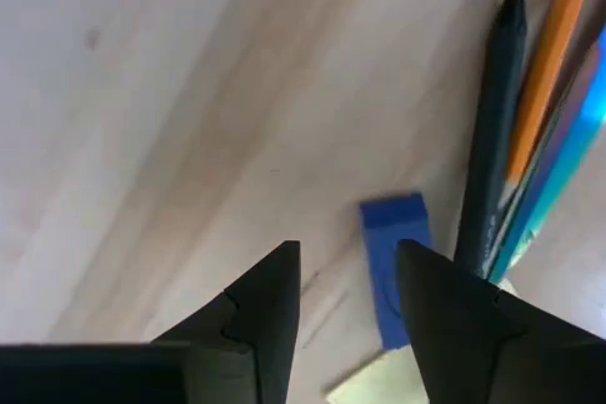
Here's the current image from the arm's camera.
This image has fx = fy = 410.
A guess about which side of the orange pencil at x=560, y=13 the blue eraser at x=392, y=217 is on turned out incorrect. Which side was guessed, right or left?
right

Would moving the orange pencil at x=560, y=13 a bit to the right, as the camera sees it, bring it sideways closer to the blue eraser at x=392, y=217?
no

